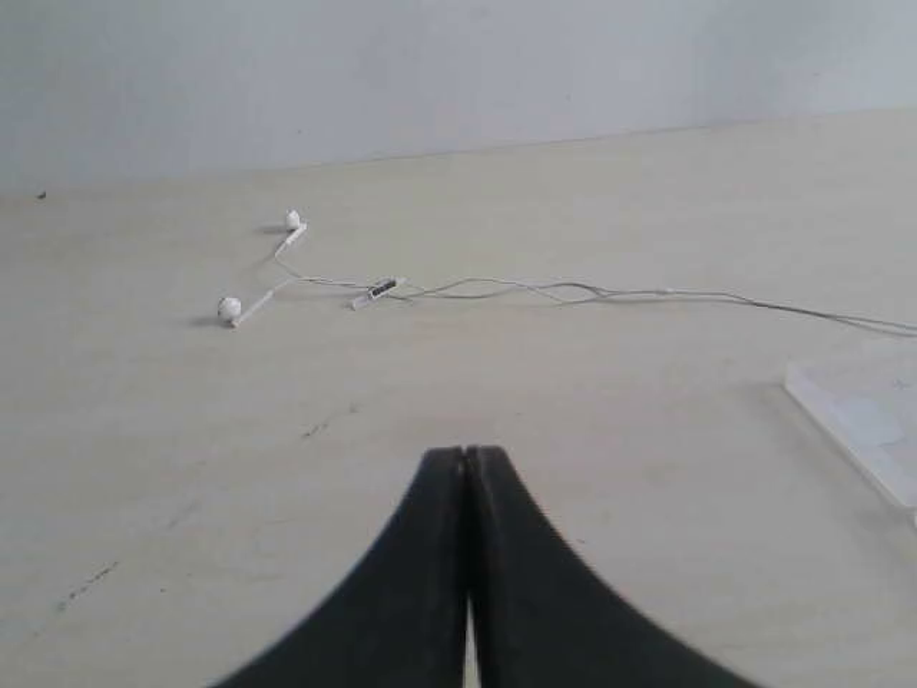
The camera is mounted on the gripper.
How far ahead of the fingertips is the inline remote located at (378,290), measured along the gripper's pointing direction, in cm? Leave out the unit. 35.9
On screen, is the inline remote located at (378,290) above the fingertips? yes
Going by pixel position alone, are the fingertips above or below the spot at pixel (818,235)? below
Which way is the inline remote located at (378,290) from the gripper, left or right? left
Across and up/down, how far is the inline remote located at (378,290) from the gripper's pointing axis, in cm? left: 5.5; down: 8.4
